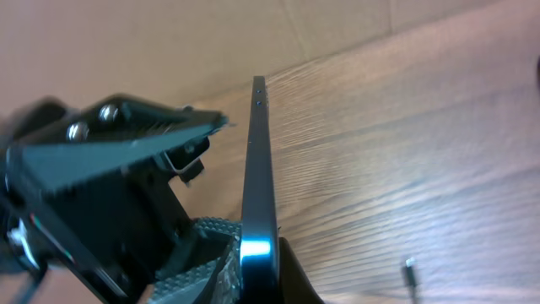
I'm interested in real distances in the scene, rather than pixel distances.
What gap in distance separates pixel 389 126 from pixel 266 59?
242mm

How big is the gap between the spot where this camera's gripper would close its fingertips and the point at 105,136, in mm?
83

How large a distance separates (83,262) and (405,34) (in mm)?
502

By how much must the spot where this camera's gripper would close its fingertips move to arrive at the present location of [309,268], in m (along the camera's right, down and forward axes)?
(0.053, 0.115, 0.251)

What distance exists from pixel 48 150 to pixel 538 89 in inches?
18.75

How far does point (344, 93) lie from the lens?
1.439 feet

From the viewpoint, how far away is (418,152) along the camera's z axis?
354mm

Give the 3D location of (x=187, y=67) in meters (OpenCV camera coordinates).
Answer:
(-0.146, -0.153, 0.500)

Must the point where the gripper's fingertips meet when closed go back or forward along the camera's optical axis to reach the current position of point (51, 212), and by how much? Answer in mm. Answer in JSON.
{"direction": "forward", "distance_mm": 26}

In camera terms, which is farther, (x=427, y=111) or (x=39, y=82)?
(x=39, y=82)

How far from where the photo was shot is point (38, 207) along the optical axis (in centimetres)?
12.0

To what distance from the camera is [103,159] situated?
113mm

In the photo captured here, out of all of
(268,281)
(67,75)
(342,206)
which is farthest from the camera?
(67,75)

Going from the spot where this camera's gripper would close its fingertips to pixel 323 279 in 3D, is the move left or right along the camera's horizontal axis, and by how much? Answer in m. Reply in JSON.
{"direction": "right", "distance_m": 0.069}

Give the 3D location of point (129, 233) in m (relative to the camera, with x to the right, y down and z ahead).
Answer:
(-0.080, 0.048, 0.157)

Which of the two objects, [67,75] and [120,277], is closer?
[120,277]

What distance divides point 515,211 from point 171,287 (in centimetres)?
34.5

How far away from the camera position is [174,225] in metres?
0.19

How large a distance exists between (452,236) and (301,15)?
0.36 metres

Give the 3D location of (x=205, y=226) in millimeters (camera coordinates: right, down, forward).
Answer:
(-43, 53, 192)

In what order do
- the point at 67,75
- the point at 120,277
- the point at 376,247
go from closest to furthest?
the point at 120,277, the point at 376,247, the point at 67,75

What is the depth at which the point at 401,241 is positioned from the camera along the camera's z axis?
1.044 feet

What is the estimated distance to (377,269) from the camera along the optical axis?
0.32m

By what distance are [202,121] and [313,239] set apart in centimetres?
28.8

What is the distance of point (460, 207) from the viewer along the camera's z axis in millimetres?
309

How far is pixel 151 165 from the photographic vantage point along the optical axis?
7.15 inches

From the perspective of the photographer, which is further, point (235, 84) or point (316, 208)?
point (235, 84)
